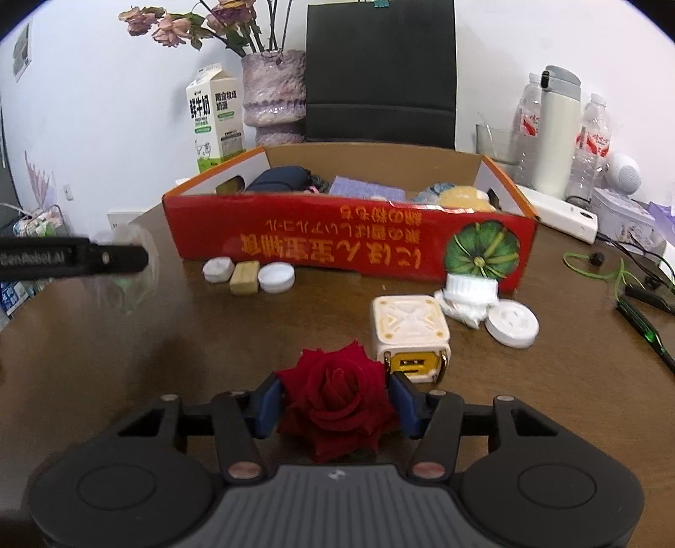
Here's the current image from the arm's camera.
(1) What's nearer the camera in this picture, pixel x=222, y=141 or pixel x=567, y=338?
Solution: pixel x=567, y=338
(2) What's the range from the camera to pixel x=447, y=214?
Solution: about 200 millimetres
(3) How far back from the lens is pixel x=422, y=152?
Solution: about 374 millimetres
